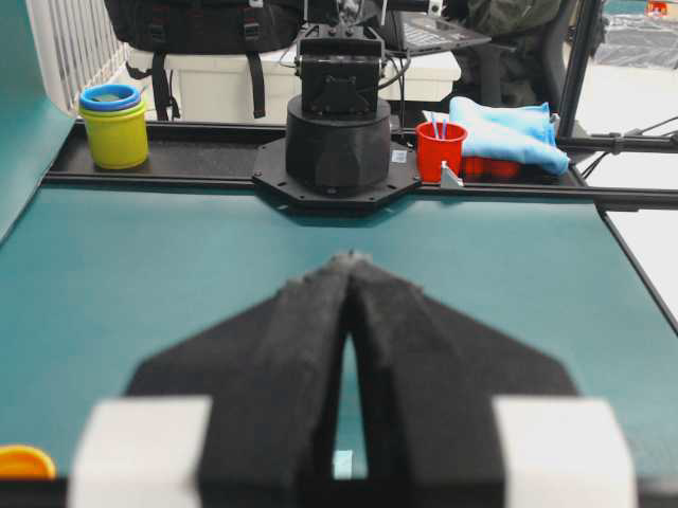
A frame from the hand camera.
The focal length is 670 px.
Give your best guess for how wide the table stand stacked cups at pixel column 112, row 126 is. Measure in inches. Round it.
3
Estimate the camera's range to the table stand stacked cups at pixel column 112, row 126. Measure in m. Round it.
0.83
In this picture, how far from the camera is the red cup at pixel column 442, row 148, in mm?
816
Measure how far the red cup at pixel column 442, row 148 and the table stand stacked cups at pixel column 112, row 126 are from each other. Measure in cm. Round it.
41
